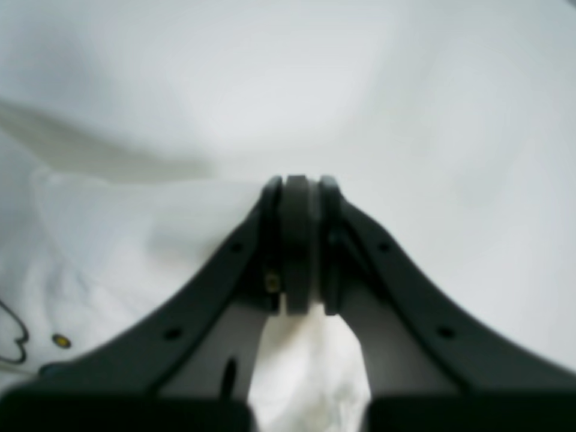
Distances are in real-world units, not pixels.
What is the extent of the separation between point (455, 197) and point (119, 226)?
27.6cm

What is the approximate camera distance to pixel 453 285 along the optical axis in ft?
0.884

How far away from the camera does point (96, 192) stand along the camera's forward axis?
255 mm

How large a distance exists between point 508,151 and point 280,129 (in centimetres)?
21.7

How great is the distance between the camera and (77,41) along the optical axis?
276 millimetres

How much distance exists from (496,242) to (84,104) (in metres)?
0.362

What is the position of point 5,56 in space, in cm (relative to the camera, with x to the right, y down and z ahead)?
(-22.0, -12.5, 26.9)

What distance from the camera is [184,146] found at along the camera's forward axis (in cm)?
27.0

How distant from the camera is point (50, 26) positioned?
277 millimetres

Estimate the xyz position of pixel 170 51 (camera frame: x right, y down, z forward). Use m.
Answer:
(-0.098, -0.138, 0.283)

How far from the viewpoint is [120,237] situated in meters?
0.250

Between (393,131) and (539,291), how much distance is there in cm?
19.3

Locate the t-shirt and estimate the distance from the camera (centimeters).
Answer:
[105,240], 24.9 centimeters

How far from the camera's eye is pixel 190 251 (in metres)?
0.253

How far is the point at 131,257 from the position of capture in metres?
0.249
